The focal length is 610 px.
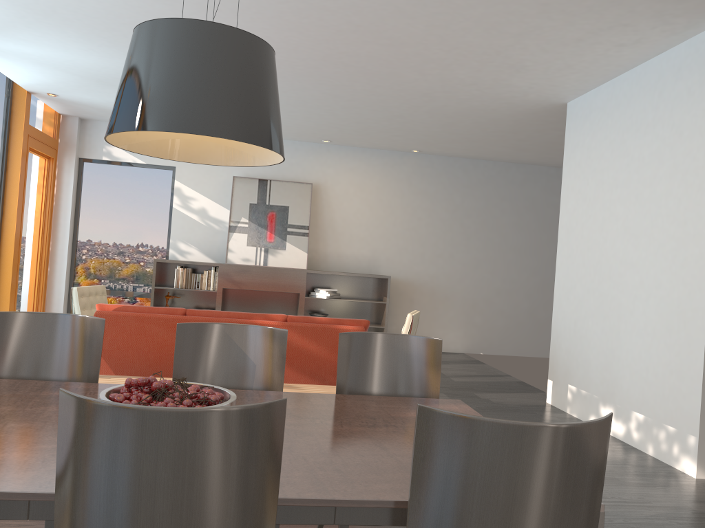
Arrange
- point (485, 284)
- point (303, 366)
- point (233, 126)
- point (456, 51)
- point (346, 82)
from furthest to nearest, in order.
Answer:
point (485, 284) > point (346, 82) > point (456, 51) > point (303, 366) > point (233, 126)

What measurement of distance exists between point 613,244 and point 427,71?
231 cm

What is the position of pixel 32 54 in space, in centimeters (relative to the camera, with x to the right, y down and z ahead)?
(-321, -205, 612)

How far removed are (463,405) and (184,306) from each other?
23.5 feet

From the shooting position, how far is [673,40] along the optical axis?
4.60m

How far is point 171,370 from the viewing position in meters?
4.60

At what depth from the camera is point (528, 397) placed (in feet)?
21.5

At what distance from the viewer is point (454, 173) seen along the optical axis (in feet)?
32.3

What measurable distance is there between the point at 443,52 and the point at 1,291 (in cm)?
603

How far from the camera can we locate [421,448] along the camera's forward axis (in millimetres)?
1365

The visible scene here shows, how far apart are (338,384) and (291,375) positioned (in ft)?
6.90

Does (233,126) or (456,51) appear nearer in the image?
(233,126)

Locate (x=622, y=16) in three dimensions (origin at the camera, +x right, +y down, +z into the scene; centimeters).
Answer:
(188, -169, 425)

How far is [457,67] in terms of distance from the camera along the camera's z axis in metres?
5.55

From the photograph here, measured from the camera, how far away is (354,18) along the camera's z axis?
15.2ft

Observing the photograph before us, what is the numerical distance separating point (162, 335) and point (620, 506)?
3.24 meters

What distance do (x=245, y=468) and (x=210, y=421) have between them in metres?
0.14

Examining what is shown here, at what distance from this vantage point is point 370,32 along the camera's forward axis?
16.1 ft

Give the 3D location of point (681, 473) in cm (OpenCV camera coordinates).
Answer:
(228, 149, 424)

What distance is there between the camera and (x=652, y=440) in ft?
15.2

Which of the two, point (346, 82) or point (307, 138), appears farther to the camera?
point (307, 138)

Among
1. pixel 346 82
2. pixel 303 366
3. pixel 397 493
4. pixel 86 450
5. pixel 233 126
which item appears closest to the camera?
pixel 86 450

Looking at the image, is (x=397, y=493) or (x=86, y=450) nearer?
(x=86, y=450)
